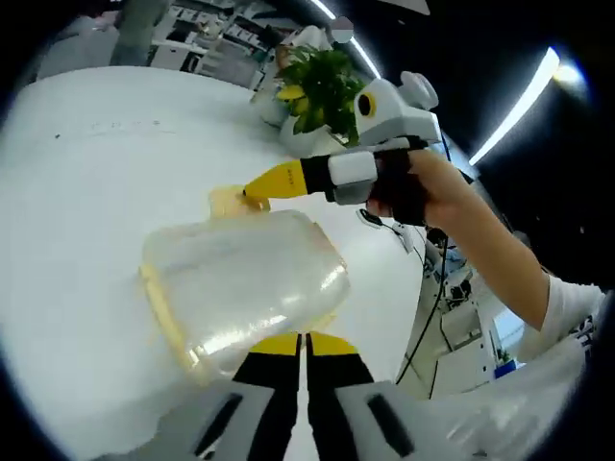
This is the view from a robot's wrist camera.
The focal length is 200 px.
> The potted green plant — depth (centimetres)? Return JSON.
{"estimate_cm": 37}
